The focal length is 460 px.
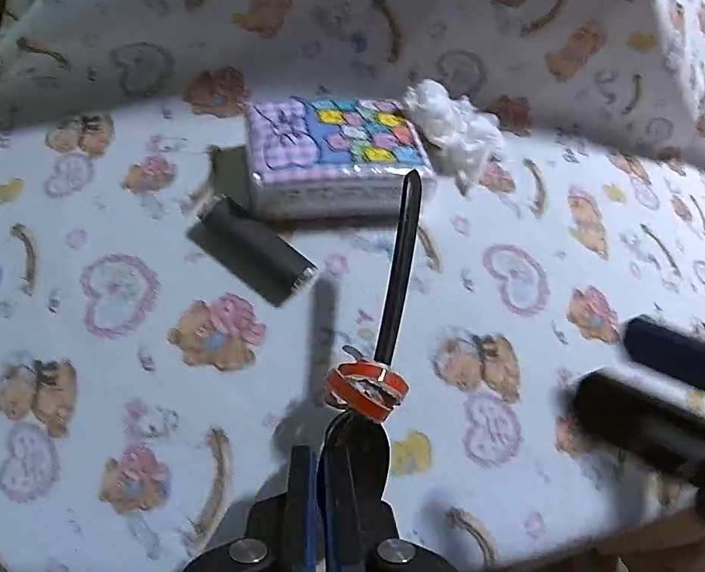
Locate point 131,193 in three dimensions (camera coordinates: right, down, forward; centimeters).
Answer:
(-9.5, -4.2, 18.2)

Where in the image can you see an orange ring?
(364, 391)

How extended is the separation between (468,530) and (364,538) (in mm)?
80

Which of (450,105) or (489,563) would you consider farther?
(450,105)

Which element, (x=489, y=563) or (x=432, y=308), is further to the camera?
(x=432, y=308)

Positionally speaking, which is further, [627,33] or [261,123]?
[627,33]

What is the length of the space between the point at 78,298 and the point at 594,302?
0.227 metres

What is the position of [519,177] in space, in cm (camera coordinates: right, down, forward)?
(9.0, -5.9, 23.4)

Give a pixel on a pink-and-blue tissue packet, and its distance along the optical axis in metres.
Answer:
[329, 154], 0.173 metres

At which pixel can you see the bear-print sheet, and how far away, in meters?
[50, 364], 0.139 meters

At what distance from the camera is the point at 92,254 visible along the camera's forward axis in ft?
0.539

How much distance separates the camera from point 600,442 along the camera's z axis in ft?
0.546

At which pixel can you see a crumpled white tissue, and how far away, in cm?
[450, 127], 20.5 cm

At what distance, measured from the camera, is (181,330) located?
0.157 metres

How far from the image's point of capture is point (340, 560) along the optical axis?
7.3 centimetres

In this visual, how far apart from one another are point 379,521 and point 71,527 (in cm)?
10.5

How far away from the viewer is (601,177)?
0.256 metres

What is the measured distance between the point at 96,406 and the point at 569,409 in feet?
0.594

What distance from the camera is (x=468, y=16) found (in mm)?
203

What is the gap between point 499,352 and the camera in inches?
7.01

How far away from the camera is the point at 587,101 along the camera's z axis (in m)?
0.251
